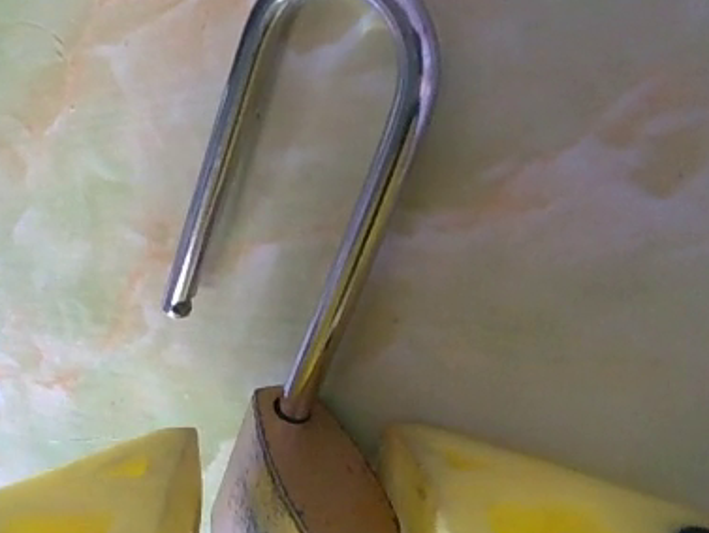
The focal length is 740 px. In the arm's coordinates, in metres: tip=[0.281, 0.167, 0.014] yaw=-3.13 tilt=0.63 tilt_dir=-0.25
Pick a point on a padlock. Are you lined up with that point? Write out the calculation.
Padlock: at (284, 518)
Going straight down, the gripper lands at: (299, 457)
Error right in the image ≈ 0.006 m (as if seen from straight overhead; perspective puts the point's pixel left of the landing spot)
Error up in the image ≈ 0.001 m
Image right, in the arm's axes = (cos(yaw), sin(yaw)) = (cos(-3.13), sin(-3.13)) = (-1.000, -0.012)
Image up, in the arm's axes = (-sin(yaw), cos(yaw)) = (0.012, -1.000)
Move = error right * image right + error up * image up = 0.006 * (-1.000, -0.012) + 0.001 * (0.012, -1.000) = (-0.006, -0.001) m
New position = tip + move = (0.281, 0.167) + (-0.006, -0.001) = (0.275, 0.166) m
Length of the move = sqrt((-0.006)^2 + (-0.001)^2) = 0.006 m
Lined up (within 0.02 m)? 0.006 < 0.02, so yes
